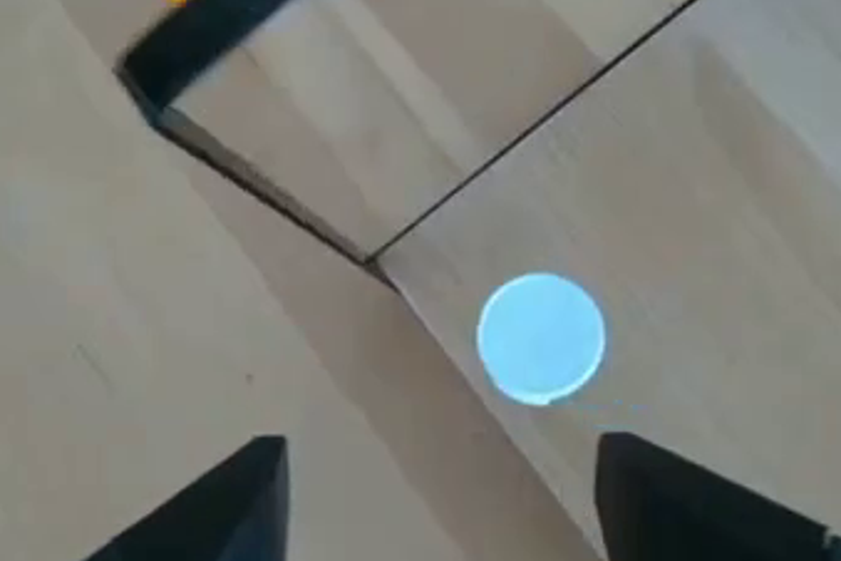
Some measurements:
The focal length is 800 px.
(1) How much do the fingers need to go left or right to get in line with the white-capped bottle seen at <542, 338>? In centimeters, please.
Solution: 2 cm to the right, roughly.
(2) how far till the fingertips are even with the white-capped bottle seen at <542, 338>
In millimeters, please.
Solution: Looks like 50 mm.
